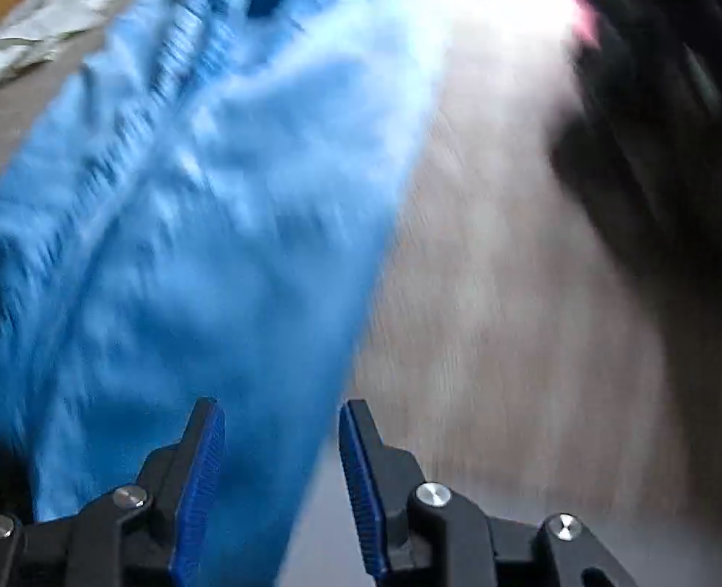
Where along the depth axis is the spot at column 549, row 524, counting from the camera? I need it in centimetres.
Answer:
7.2 centimetres
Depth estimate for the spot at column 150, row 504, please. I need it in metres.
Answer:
0.069 metres
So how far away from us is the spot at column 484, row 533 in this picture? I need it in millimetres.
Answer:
69 millimetres
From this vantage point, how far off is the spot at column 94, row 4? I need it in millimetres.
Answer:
451 millimetres
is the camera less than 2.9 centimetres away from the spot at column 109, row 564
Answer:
no
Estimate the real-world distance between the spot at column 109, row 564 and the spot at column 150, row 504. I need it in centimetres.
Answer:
1.7 centimetres
